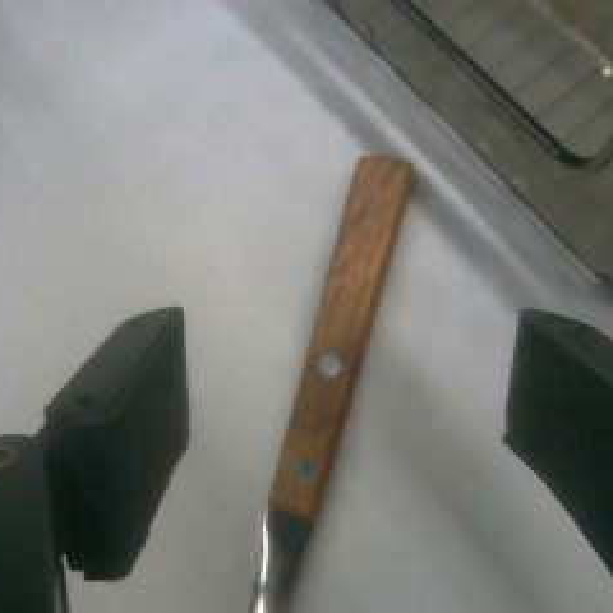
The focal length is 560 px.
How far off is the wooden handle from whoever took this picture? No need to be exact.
about 14 centimetres
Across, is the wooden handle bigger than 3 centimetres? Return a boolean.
false
